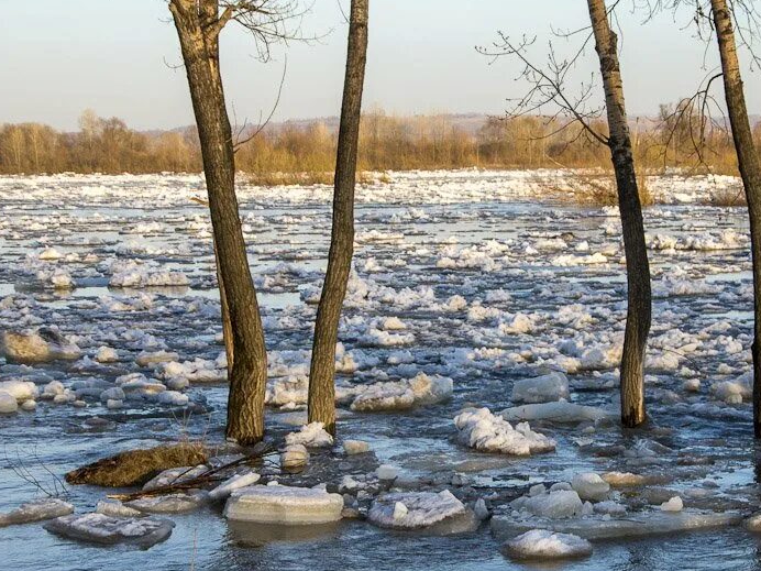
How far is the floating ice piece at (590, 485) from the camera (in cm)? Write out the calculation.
Endpoints: (571, 487), (610, 487)
Real span ≈ 29.0 cm
Apparent span = 610 - 571 = 39 px
Focal length ≈ 1340 px
Distance from the camera = focal length · real span / apparent span = 1340 · 29.0 / 39 = 996.4 cm
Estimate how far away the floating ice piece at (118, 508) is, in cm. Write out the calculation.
Endpoints: (95, 510), (141, 513)
Real span ≈ 33.7 cm
Apparent span = √((141 - 95)² + (513 - 510)²) = 46 px
Distance from the camera = focal length · real span / apparent span = 1340 · 33.7 / 46 = 981.7 cm
